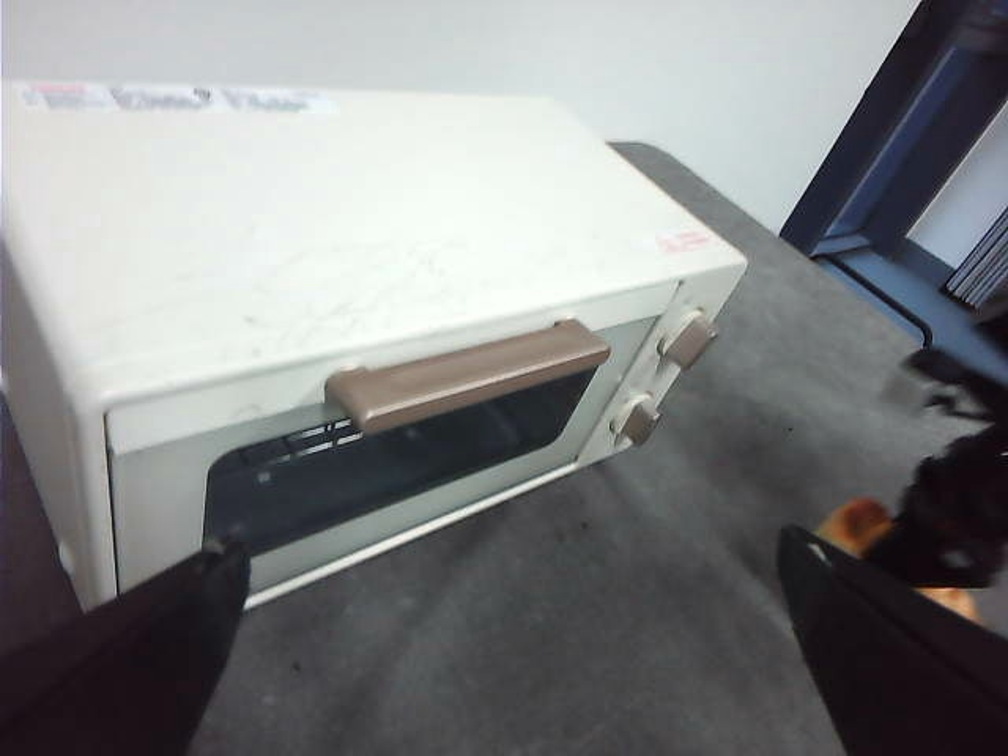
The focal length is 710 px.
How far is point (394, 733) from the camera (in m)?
0.368
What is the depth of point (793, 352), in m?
0.795
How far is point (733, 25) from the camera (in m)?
1.082
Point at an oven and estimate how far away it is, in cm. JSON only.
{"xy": [347, 285], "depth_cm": 29.0}
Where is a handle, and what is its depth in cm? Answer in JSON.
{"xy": [466, 377], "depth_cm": 29.1}
